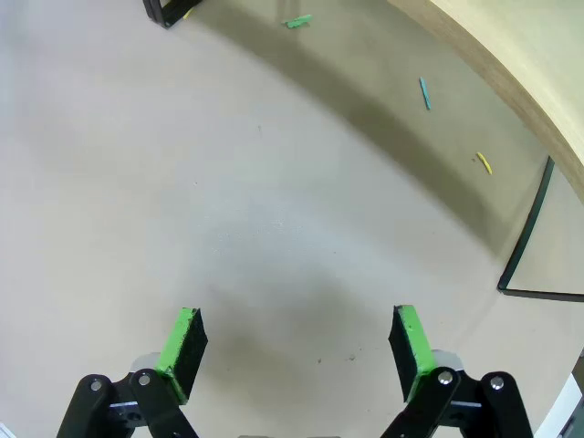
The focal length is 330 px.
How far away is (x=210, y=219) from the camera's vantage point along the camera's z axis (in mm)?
237

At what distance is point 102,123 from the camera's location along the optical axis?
0.23 m

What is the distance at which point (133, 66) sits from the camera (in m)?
0.24

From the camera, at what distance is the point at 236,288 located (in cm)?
23.5

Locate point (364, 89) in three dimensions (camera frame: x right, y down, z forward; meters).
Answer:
(0.061, -0.115, 0.260)

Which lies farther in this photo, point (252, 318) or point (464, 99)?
point (464, 99)

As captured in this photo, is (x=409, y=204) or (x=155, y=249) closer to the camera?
(x=155, y=249)

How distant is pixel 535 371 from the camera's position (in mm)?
261

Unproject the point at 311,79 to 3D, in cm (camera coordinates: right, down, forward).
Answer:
(1.6, -12.0, 25.5)

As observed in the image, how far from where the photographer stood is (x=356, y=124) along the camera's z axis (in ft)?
0.84

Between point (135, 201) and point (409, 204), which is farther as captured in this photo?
point (409, 204)

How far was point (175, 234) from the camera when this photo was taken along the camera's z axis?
0.765ft

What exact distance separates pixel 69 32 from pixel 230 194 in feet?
0.79

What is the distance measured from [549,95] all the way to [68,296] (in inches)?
12.87

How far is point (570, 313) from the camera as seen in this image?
0.893 ft

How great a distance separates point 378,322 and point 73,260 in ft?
0.81

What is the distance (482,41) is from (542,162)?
274mm

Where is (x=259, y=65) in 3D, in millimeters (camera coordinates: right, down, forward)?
(-27, -133, 251)

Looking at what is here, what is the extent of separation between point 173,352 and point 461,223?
9.76 inches

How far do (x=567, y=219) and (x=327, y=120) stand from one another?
11.57 inches

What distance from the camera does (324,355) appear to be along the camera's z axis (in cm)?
23.8
